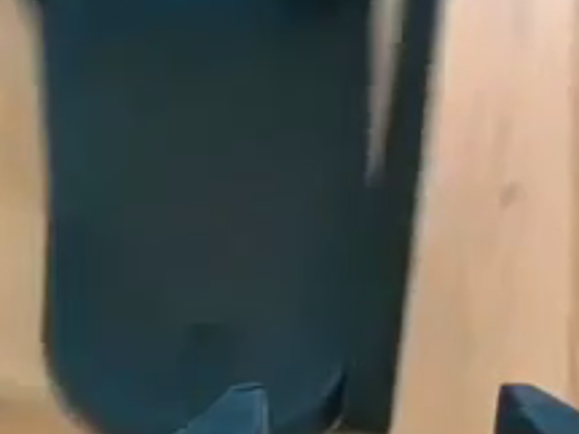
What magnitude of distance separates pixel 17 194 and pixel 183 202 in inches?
4.79

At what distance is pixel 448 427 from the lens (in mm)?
357

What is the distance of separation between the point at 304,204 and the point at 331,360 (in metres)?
0.052

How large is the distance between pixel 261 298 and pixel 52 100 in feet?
0.318

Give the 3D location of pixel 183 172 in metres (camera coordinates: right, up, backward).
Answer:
(-0.034, 0.014, -0.280)

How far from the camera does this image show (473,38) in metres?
0.446

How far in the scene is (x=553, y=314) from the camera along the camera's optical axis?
38.0 centimetres

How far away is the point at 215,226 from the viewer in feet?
0.895

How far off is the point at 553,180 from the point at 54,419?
0.821ft

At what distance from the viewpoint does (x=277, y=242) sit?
10.65 inches

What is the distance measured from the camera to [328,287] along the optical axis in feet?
0.868

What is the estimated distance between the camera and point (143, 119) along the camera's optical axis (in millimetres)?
287

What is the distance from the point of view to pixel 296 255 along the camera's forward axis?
269 millimetres

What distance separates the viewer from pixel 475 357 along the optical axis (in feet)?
1.217

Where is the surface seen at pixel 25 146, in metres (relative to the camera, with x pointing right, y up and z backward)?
(-0.113, 0.030, -0.373)

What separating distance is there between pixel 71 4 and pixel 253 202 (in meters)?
0.096

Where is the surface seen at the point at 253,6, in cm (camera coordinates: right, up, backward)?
(-1.3, 7.2, -30.6)
